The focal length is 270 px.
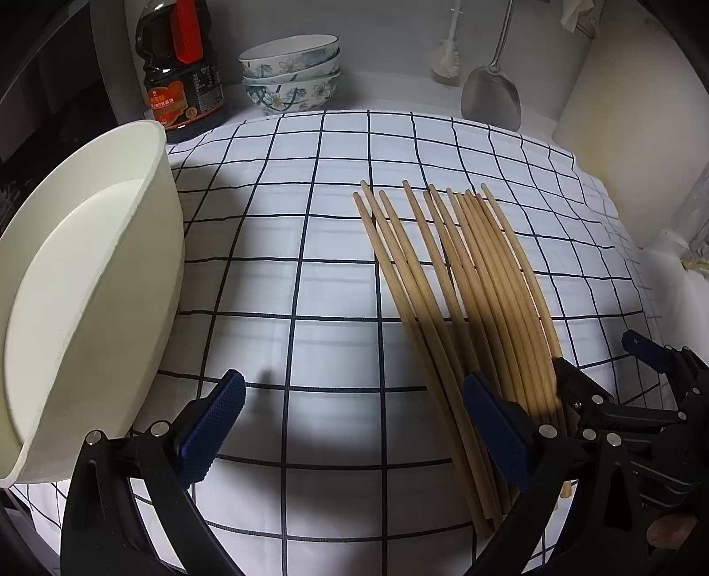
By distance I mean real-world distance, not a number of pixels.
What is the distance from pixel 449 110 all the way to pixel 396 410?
0.410m

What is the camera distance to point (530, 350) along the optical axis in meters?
0.138

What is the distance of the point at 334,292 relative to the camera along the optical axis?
0.508ft

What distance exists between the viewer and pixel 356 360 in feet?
0.446

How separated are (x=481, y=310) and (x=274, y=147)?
22.5 cm

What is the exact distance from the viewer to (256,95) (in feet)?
0.740

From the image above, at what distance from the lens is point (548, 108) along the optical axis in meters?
0.301

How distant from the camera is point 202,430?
0.069 m

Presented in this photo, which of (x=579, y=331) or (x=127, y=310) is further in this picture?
(x=579, y=331)

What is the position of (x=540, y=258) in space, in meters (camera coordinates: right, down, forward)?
(0.150, -0.031, 0.180)

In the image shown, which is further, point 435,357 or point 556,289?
point 556,289

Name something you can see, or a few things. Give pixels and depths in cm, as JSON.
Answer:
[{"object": "chopsticks", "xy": [465, 310], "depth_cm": 15.2}]

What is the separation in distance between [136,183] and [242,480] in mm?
244

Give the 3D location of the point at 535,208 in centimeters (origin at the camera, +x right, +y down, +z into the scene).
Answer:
(17.6, -8.6, 21.2)

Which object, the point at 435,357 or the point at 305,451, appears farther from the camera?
the point at 435,357

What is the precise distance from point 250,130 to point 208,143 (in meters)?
0.049

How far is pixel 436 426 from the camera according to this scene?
4.71 inches

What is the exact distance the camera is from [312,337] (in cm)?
14.0
